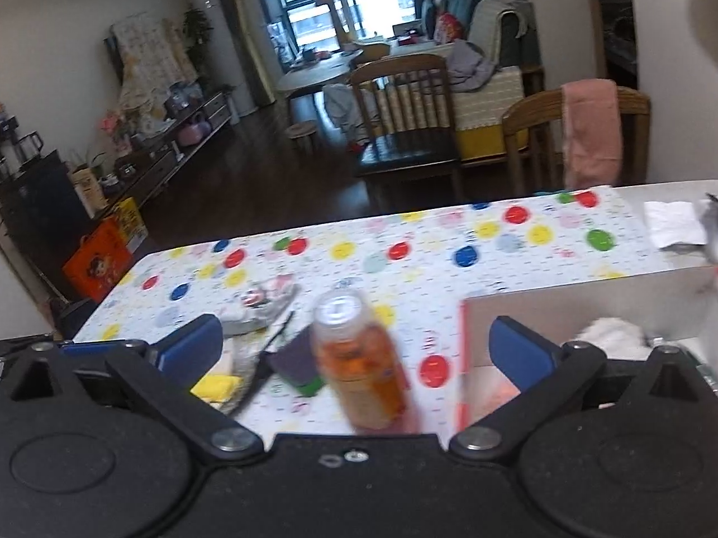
> is the bottle thinner than 3 centimetres across
nope
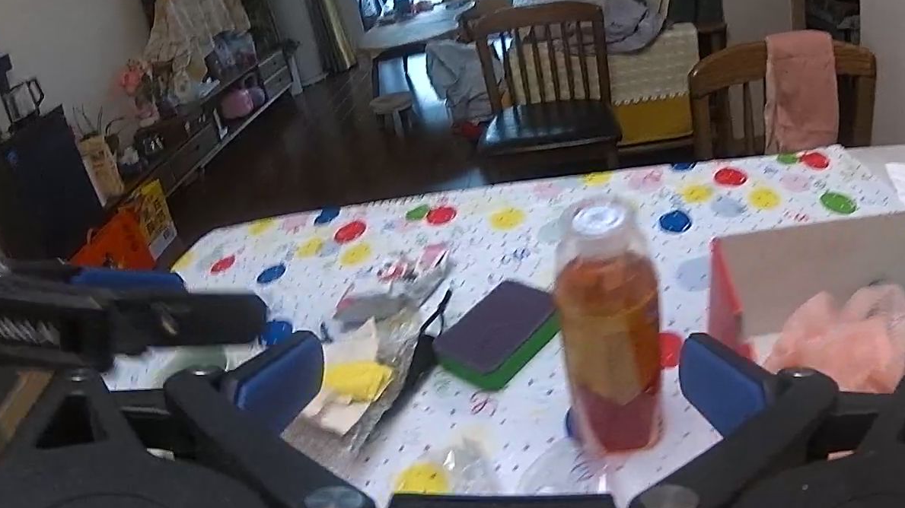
> is the orange drink bottle thinner than 3 centimetres across
nope
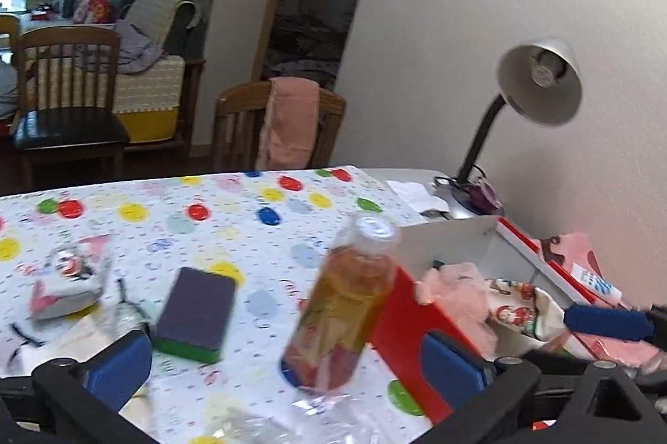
> is the purple-and-green sponge thinner than 3.2 centimetres across
nope
